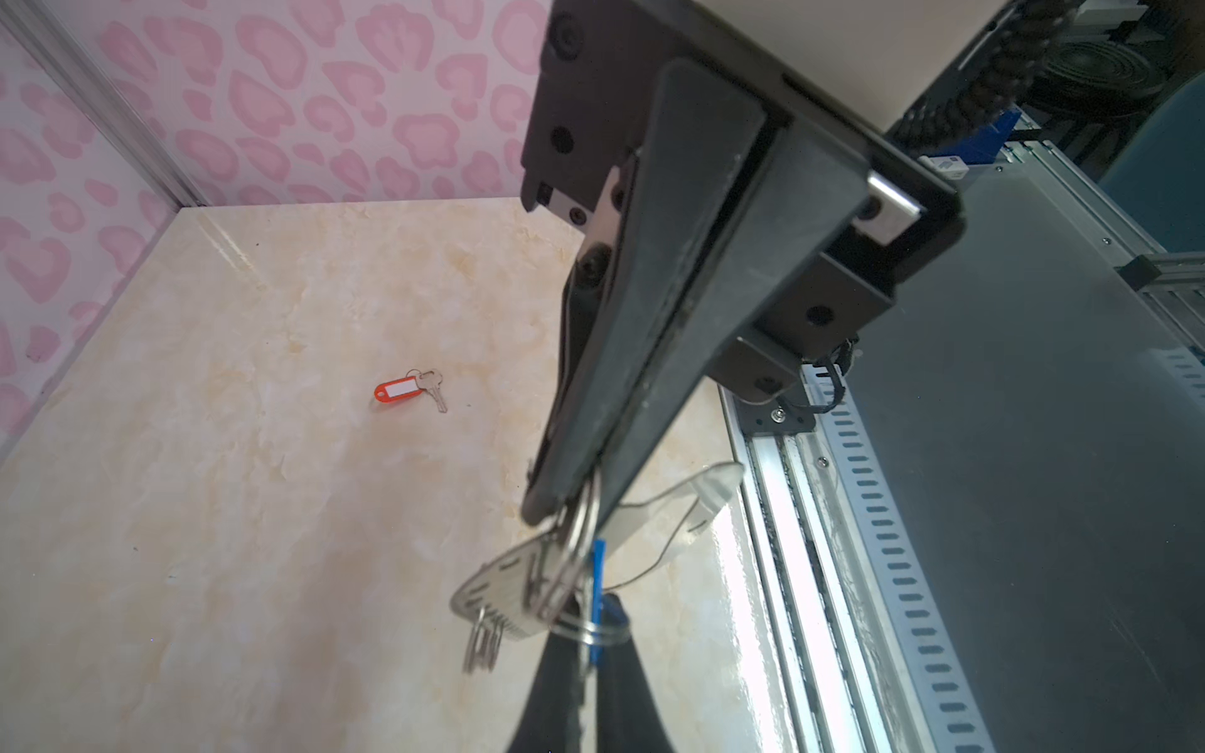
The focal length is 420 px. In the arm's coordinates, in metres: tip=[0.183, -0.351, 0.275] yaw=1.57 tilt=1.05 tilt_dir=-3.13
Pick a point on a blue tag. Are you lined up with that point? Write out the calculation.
Blue tag: pixel (597, 573)
Going straight down, the gripper lands at: (590, 659)
Error right in the image: about 0.004 m
Error up in the image: about 0.006 m
Image right, in the arm's axes = (cos(yaw), sin(yaw)) = (cos(1.57), sin(1.57)) = (0.001, 1.000)
Image up, in the arm's axes = (-sin(yaw), cos(yaw)) = (-1.000, 0.001)
Move = error right * image right + error up * image up = 0.004 * (0.001, 1.000) + 0.006 * (-1.000, 0.001) = (-0.006, 0.004) m
Goal = tip + move = (0.183, -0.351) + (-0.006, 0.004) = (0.177, -0.347) m
Distance to move = sqrt((-0.006)^2 + 0.004^2) = 0.007 m
Lined up (within 0.02 m)? 0.007 < 0.02, so yes
